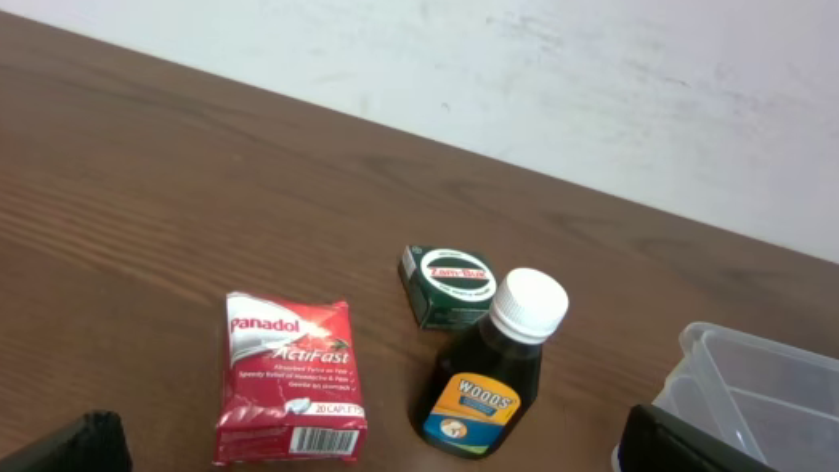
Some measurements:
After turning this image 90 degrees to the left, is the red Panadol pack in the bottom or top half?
Bottom
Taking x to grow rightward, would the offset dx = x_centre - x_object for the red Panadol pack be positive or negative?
Positive
